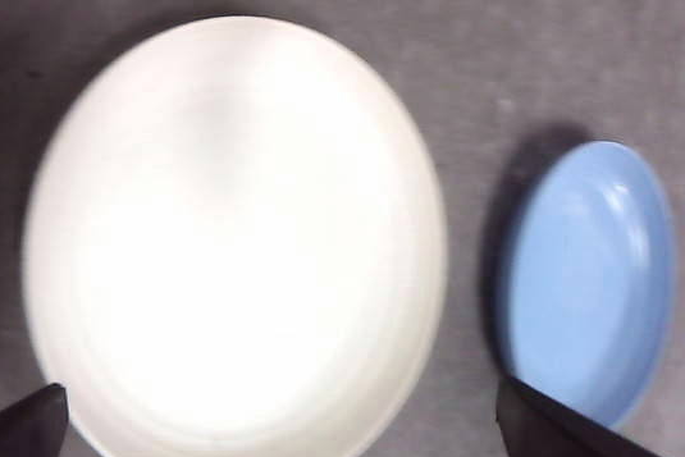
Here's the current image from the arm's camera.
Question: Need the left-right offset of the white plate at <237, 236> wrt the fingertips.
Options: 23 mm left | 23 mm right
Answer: 23 mm left

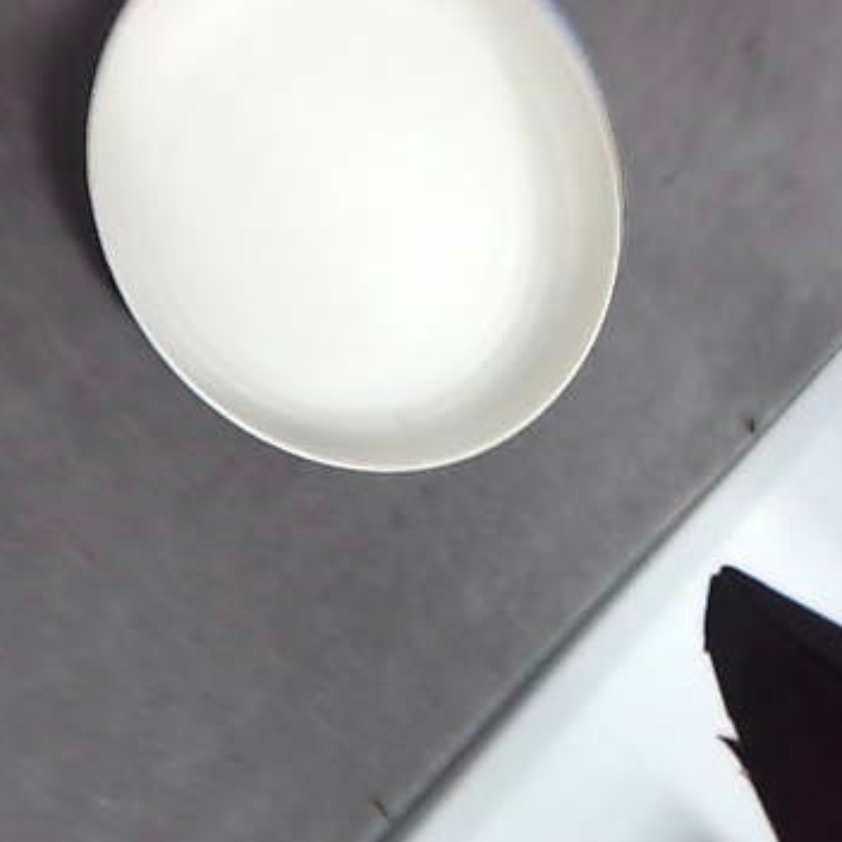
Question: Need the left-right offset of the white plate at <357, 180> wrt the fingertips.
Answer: 16 mm right

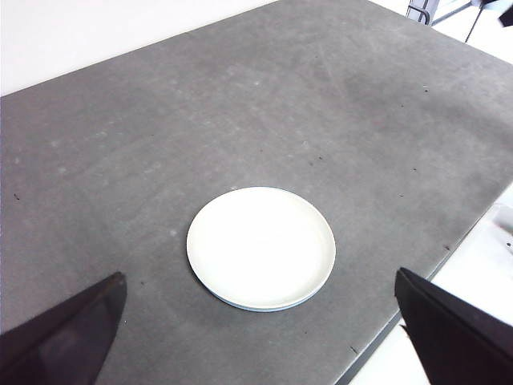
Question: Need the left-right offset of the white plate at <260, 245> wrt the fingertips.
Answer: 4 mm left

